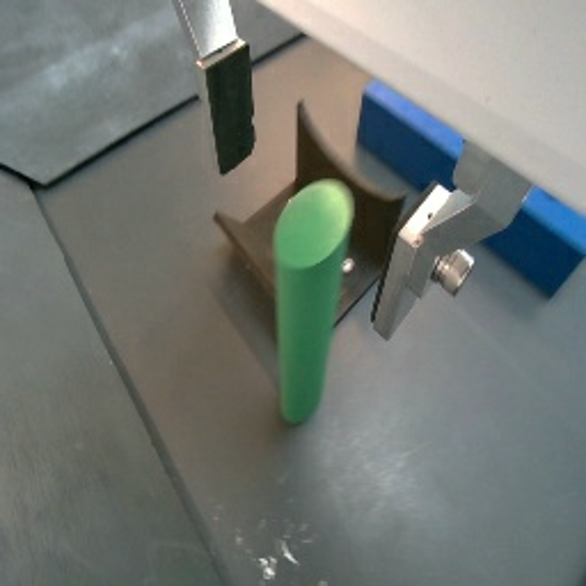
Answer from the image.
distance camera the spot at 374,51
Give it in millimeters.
80 mm.
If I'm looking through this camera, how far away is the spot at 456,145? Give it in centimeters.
33.3 cm.
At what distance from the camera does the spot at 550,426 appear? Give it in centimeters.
27.1 cm.
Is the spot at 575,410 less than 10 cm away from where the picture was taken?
No.
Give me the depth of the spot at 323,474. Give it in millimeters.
259 mm.
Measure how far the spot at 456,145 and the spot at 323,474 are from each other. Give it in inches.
10.0 in.
